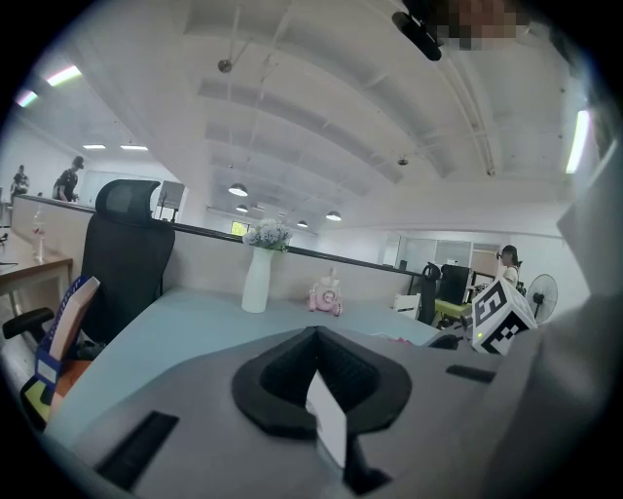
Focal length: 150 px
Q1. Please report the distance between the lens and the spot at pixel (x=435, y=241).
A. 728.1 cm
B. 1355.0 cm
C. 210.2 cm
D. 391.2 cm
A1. D

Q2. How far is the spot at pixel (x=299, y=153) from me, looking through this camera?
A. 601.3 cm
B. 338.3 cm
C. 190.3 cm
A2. B

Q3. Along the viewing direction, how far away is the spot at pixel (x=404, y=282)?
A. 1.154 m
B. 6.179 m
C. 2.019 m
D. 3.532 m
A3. A

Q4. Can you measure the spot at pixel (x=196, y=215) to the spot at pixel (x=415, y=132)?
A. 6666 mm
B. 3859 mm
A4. A

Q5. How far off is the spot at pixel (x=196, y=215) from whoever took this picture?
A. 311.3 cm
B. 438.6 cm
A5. B

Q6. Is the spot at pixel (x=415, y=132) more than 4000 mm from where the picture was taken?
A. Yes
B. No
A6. B

